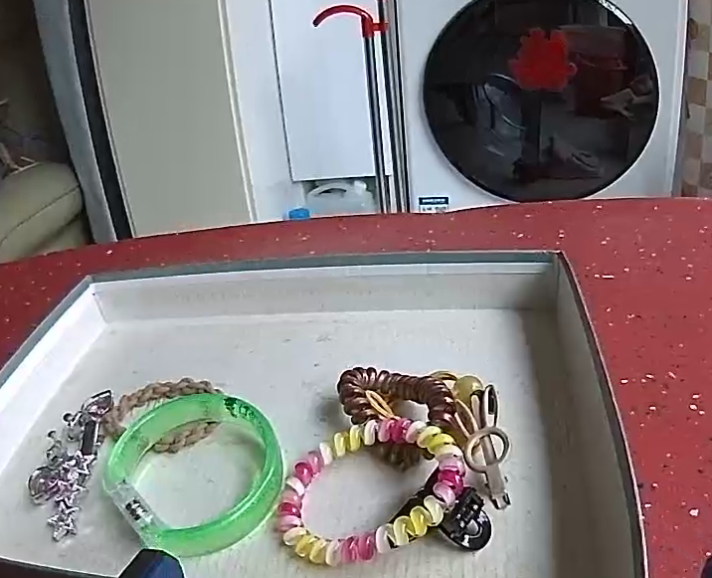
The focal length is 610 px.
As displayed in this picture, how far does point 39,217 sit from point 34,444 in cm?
83.9

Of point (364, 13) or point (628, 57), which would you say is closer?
point (364, 13)

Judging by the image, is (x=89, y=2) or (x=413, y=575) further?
(x=89, y=2)

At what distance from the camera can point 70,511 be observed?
0.231 meters

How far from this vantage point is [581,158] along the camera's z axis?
4.064 ft

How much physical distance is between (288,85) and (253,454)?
117.9 centimetres

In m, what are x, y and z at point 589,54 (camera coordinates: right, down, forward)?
(0.457, -0.498, 1.130)

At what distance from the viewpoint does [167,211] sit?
1.136 metres

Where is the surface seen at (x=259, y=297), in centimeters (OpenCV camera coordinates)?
(-5.7, 0.4, 35.6)

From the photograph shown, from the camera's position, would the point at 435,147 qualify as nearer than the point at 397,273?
No

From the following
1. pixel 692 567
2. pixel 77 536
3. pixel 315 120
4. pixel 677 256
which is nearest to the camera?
pixel 692 567

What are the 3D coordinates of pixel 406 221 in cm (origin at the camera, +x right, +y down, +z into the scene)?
(3.8, -5.2, 46.7)

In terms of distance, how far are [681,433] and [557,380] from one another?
2.55 inches

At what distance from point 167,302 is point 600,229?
302mm

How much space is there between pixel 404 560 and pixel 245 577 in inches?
2.28

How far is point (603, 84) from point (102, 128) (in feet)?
3.256

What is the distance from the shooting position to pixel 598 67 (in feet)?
3.735

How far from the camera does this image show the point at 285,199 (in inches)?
53.21

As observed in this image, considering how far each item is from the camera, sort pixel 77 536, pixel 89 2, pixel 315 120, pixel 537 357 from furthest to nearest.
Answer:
pixel 315 120 > pixel 89 2 > pixel 537 357 > pixel 77 536

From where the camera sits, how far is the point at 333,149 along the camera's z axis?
136.9 centimetres

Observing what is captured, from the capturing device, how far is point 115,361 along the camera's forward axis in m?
0.337

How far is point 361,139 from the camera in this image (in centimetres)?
134.4

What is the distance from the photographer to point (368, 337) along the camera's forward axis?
12.72 inches
